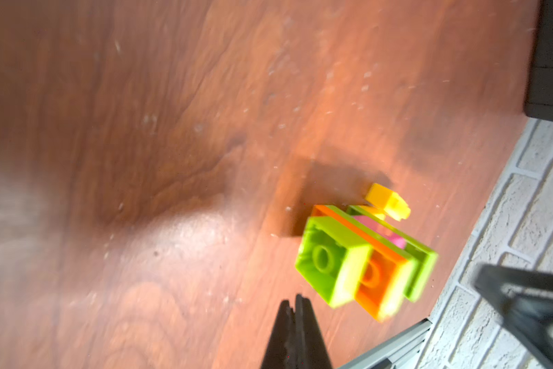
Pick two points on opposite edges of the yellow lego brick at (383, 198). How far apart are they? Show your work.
Actual size ≈ 3.7 cm
Endpoints: (369, 190), (409, 214)
Size in pixels = √((409 − 369)² + (214 − 190)²) = 47 px
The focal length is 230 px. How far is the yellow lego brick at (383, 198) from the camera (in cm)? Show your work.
Distance = focal length × actual size ÷ size in pixels = 230 × 3.7 ÷ 47 = 18.1 cm
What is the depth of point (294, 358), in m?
0.065
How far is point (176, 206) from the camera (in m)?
0.101
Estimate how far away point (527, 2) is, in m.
0.252
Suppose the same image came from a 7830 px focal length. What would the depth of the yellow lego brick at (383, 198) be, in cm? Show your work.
Distance = focal length × actual size ÷ size in pixels = 7830 × 3.7 ÷ 47 = 616.4 cm
